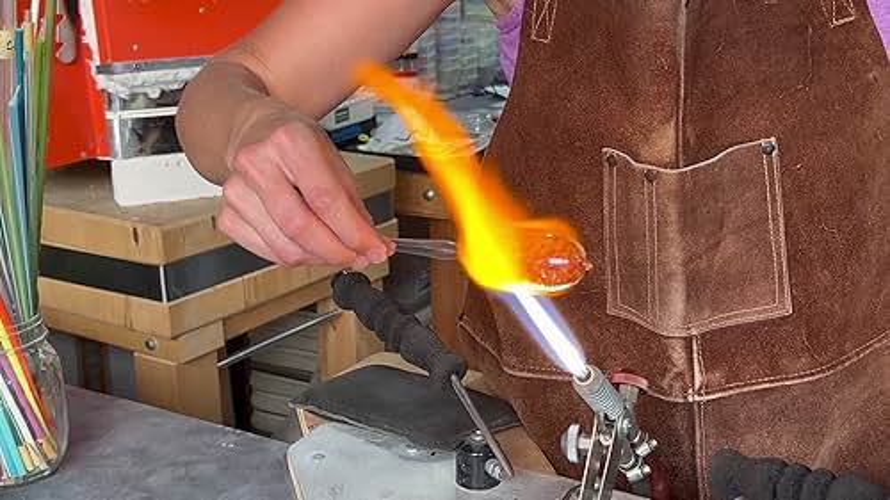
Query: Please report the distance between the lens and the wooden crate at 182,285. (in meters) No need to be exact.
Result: 2.34 m
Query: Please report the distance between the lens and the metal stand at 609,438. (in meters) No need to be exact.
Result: 1.51 m
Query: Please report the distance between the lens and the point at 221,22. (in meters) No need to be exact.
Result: 2.48 m
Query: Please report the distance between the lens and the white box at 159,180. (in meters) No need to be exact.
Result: 2.42 m
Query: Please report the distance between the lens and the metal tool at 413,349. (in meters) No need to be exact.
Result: 1.65 m
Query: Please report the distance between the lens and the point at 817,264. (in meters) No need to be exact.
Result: 1.72 m
